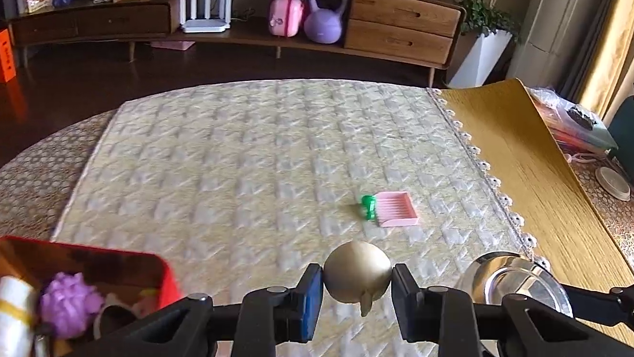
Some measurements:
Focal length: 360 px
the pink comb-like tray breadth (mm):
60
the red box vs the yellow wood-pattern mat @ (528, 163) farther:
yellow wood-pattern mat
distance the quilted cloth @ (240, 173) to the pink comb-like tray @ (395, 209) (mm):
176
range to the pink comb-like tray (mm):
388
